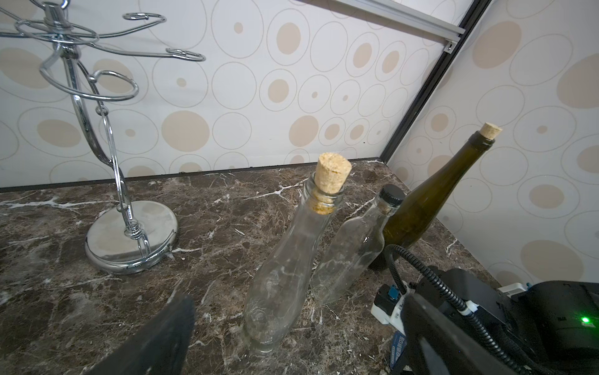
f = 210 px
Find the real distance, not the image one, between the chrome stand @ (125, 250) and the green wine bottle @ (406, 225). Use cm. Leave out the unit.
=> 51.4
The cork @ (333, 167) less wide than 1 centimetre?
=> Nope
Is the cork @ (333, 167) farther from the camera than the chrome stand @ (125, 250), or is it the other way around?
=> chrome stand
